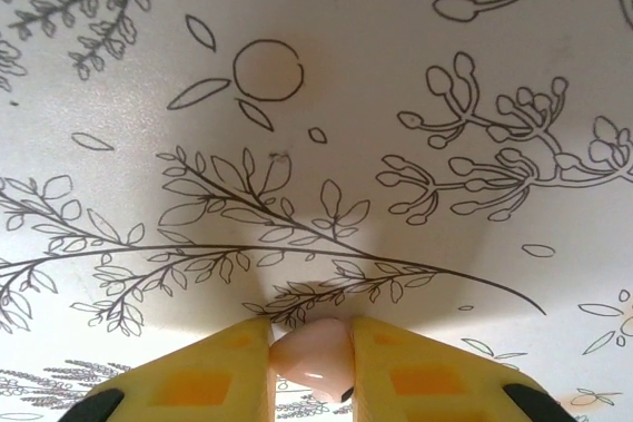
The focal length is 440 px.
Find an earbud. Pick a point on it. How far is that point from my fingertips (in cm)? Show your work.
Where the fingertips would meet: pixel (311, 337), depth ≈ 9.3 cm
Earbud: pixel (314, 355), depth ≈ 8.0 cm
Ahead = object depth - fingertip depth = 8.0 - 9.3 = -1.3 cm
Right of the fingertips ≈ 0.0 cm
Down from the fingertips ≈ -0.2 cm
Total distance = sqrt(ahead^2 + right^2 + down^2) = sqrt((-1.3)^2 + 0.0^2 + (-0.2)^2) = 1.3 cm
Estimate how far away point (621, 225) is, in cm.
7.5
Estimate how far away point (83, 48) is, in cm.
5.3
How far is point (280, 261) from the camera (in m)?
0.079
